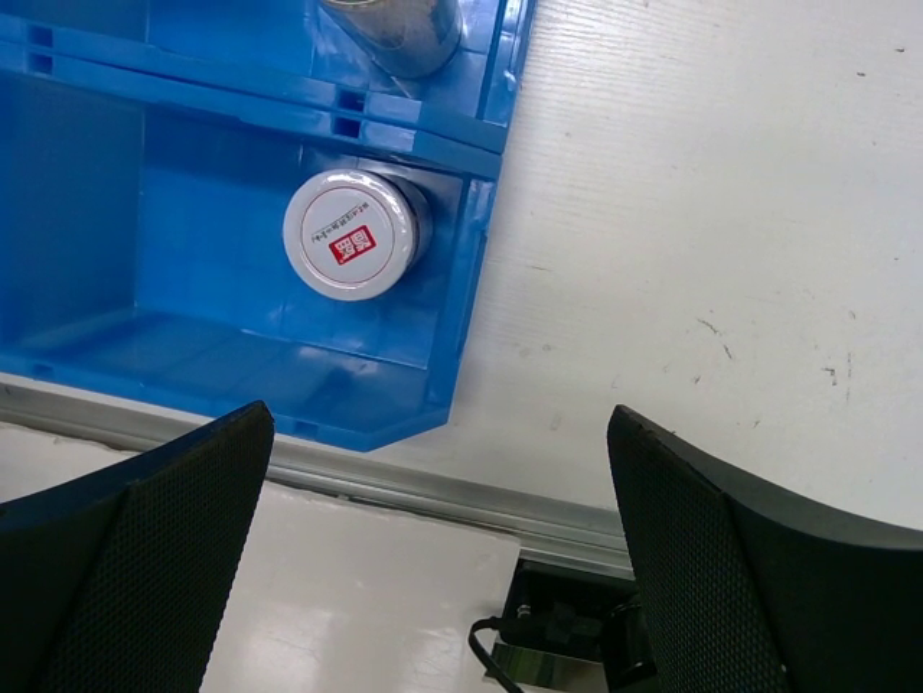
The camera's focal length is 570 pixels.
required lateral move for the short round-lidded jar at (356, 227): left
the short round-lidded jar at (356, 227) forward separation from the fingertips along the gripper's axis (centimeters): 12.9
